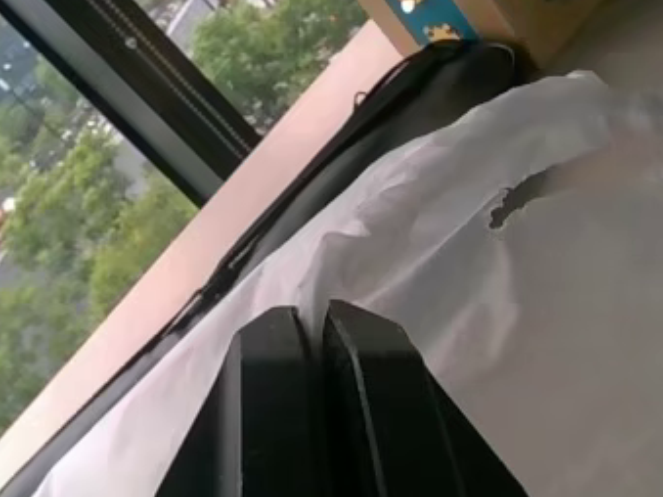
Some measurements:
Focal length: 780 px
Q: Of the surface at (425, 65) and the surface at (489, 134), which lies nearer to the camera?
A: The surface at (489, 134), by the look of it.
Q: Please report the distance between the lens and the surface at (294, 349). (in cm)
A: Somewhere near 7.9 cm.
Q: Looking at this photo, is the surface at (472, 435) or the surface at (446, 220) farther from where the picture was taken?
A: Farther: the surface at (446, 220)
Q: Tell me the distance from the viewpoint to the surface at (259, 376). (in cm)
A: About 7.3 cm from the camera.
Q: Not the pixel distance, the real one: how far is the surface at (489, 134) from the surface at (294, 349) in cm?
A: About 6.0 cm.
